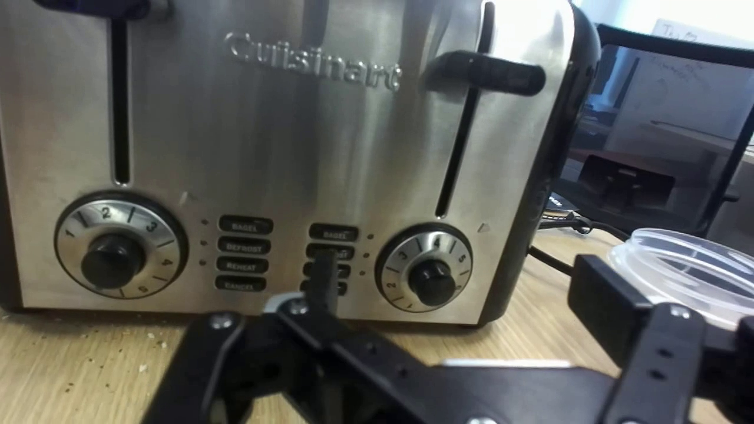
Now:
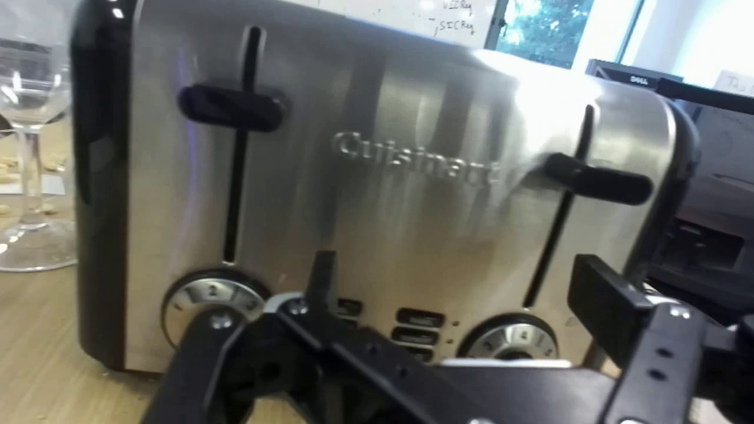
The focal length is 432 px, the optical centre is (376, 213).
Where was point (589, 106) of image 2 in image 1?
[489, 3]
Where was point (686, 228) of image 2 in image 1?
[624, 171]
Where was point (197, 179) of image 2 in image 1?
[73, 89]
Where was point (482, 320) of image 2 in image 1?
[396, 232]
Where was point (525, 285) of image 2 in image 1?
[437, 193]
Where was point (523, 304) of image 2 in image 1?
[436, 212]
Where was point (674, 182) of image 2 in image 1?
[576, 83]
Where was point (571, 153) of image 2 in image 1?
[473, 49]
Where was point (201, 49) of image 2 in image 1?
out of view
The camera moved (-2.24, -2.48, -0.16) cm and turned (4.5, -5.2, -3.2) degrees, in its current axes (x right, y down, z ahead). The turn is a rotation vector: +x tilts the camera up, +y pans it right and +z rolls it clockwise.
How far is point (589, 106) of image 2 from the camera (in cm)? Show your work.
Match in image 1: (489, 3)
Lens distortion: small
Without the rotation = (489, 3) rotated by (-4.5, 5.2, 3.2) degrees = (538, 46)
Shift in y = 46 − 106 = -60 px
Pixels from centre = 46 − 213 = -167 px
Depth = (focal length × move down − pixels from centre × move ahead) ÷ shift = (432 × (-2.48) − (-167) × (-0.16)) ÷ (-60) = (-1071.36 − 26.72) ÷ (-60) = -1098.08 ÷ (-60) = 18.3 cm
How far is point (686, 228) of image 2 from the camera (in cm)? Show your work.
Match in image 1: (624, 171)
Lens distortion: small
Without the rotation = (624, 171) rotated by (-4.5, 5.2, 3.2) degrees = (679, 219)
Shift in y = 219 − 228 = -9 px, too small to triangulate
Depth by eye ≈ 131.7 cm
